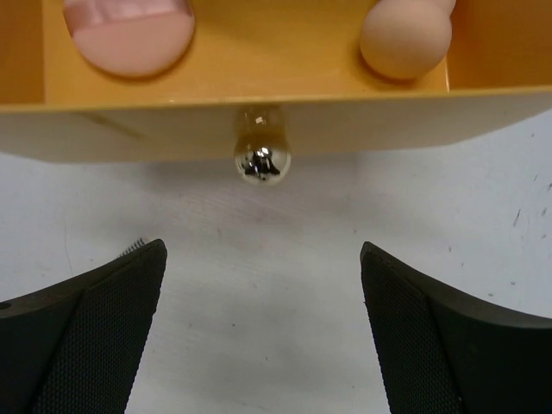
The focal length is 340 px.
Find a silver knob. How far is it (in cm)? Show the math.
Pixel: (261, 159)
Edges: (235, 144), (289, 144)
Span in the image = 289 − 235 = 54 px
Physical span ≈ 2.1 cm
Depth = focal length × physical span ÷ span in the image = 340 × 2.1 ÷ 54 = 13.2 cm
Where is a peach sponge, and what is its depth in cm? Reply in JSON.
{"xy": [405, 34], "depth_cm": 14.6}
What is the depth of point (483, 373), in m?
0.063
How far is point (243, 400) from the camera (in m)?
0.265
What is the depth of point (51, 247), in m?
0.259
